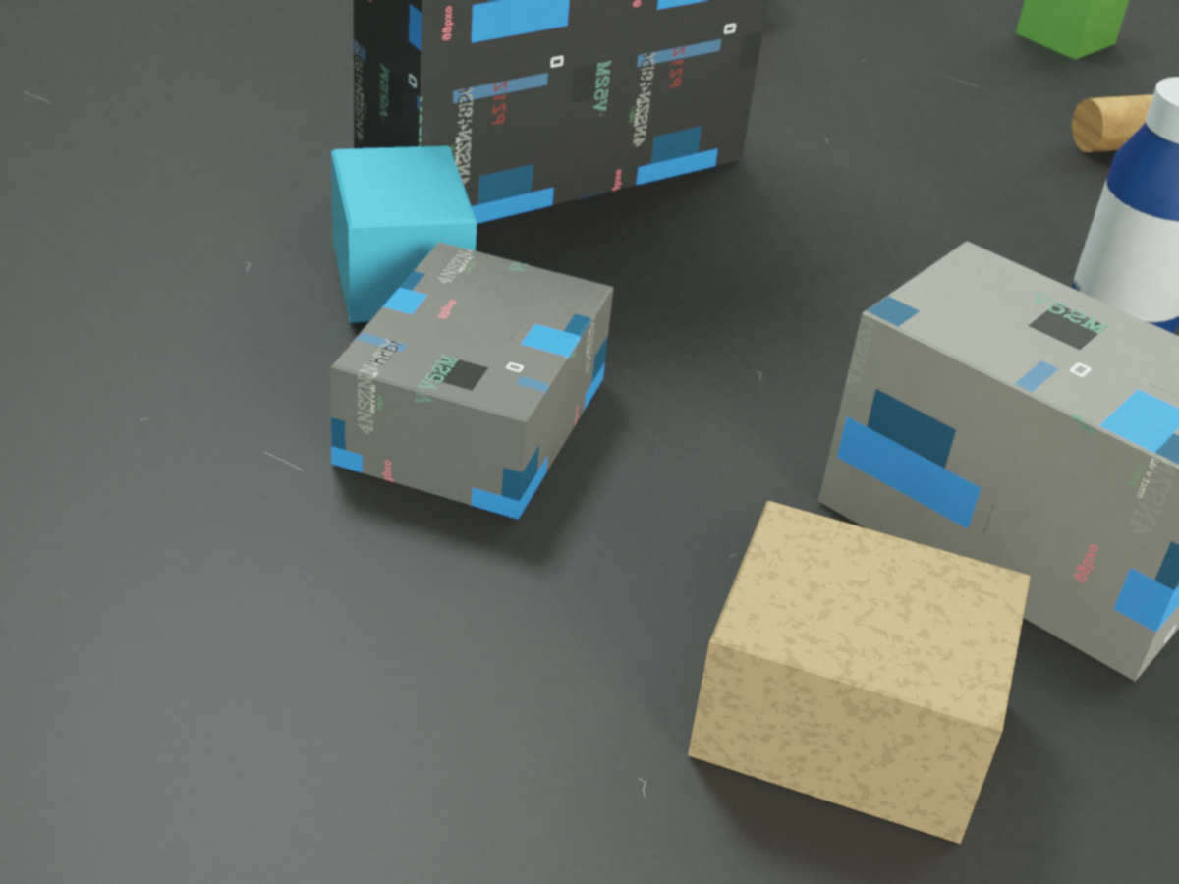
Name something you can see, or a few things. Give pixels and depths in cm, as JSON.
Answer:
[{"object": "box", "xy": [862, 670], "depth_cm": 39.6}]

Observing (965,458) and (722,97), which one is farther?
(722,97)

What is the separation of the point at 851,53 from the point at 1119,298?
27.0cm

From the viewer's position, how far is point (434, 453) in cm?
49.4

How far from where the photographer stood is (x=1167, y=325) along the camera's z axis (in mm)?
605

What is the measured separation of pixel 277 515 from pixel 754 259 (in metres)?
0.243

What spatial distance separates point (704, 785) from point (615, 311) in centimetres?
23.0

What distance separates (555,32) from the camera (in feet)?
1.998

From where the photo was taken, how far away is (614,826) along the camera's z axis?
40.7 cm

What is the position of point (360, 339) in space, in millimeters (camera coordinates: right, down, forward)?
(-73, -33, 500)

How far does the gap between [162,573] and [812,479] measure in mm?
214

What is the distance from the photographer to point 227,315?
0.575 meters

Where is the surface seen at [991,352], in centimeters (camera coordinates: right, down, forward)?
(11.9, -2.7, 46.1)

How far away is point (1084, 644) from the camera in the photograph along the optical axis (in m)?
0.472

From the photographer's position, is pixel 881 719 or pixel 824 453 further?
pixel 824 453

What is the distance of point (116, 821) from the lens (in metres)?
0.394

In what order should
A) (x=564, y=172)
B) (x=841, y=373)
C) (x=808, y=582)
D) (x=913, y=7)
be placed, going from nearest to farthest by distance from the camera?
(x=808, y=582) < (x=841, y=373) < (x=564, y=172) < (x=913, y=7)

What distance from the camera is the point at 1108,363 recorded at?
0.462 m
